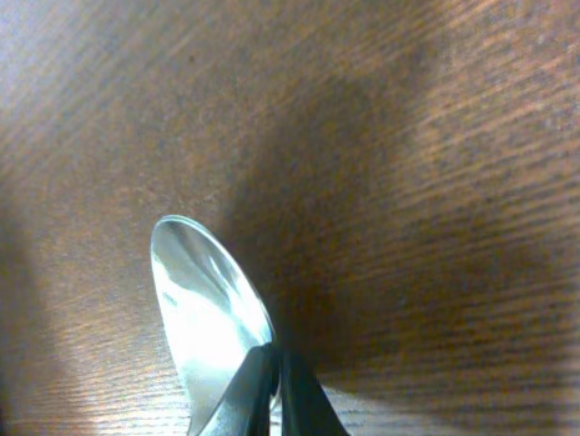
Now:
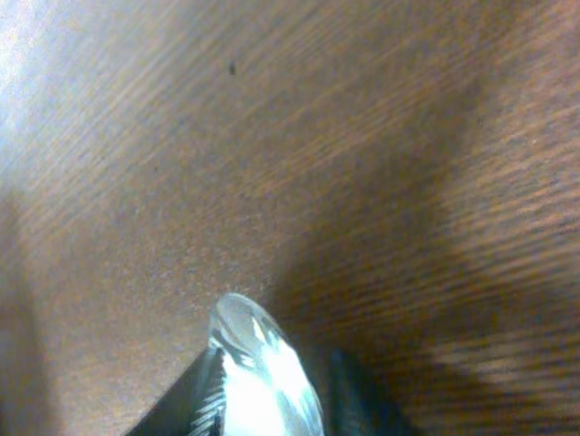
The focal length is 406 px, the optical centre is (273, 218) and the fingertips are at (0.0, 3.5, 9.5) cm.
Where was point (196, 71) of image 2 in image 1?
out of view
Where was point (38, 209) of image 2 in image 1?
[24, 129]
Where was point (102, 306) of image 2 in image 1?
[121, 243]
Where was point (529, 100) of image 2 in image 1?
out of view
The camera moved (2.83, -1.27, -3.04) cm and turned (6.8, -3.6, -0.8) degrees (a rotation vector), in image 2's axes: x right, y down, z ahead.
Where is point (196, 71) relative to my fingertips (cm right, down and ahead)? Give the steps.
Same point in image 1: out of view, so can't triangulate
Depth by eye ~ 13.3 cm
Right of the camera = (x - centre x) * depth / focal length = (196 - 273) * 13.3 / 406 = -2.5 cm
Down from the camera = (y - centre y) * depth / focal length = (71 - 218) * 13.3 / 406 = -4.8 cm
Offset = (right, down, depth) - fingertips = (-2.5, -4.8, 13.3) - (0.0, 3.5, 9.5) = (-2.5, -8.3, 3.8) cm
Would the fingertips close on that exact spot? no
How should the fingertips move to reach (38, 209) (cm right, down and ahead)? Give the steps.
Same point in image 1: (24, 129)
Lens distortion: small
With the camera's turn undone = (24, 129) rotated by (-6.8, 3.6, 0.8) degrees = (63, 178)
Disparity in y = 178 - 209 = -31 px
Pixels from centre = 178 - 218 = -40 px
Depth = (focal length * move down - pixels from centre * move ahead) / disparity = (406 * (-1.27) - (-40) * (-3.04)) / (-31) = (-515.62 - 121.6) / (-31) = -637.22 / (-31) = 20.6 cm
Right of the camera = (x - centre x) * depth / focal length = (38 - 273) * 20.6 / 406 = -11.9 cm
Down from the camera = (y - centre y) * depth / focal length = (209 - 218) * 20.6 / 406 = -0.5 cm
Offset = (right, down, depth) - fingertips = (-11.9, -0.5, 20.6) - (0.0, 3.5, 9.5) = (-11.9, -4.0, 11.1) cm
Would the fingertips close on that exact spot? no
